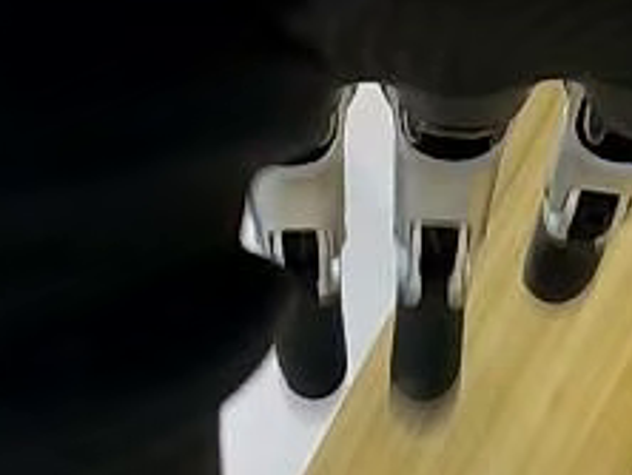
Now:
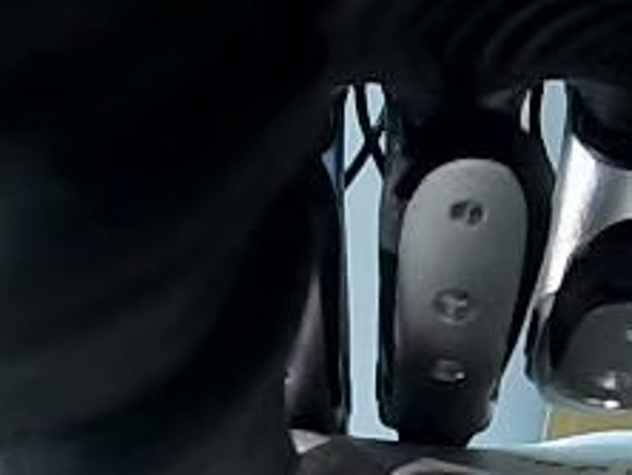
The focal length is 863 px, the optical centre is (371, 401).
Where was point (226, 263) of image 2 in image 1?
on the gripper
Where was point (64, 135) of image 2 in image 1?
on the gripper
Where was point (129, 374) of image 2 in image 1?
on the gripper
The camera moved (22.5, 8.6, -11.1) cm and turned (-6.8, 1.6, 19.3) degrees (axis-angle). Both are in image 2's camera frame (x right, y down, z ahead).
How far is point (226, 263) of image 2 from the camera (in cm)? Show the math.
Same point in image 1: it moves with the camera, so can't triangulate
Depth ≈ 6.1 cm
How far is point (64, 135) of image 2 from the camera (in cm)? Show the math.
Same point in image 1: it moves with the camera, so can't triangulate
Depth ≈ 4.7 cm
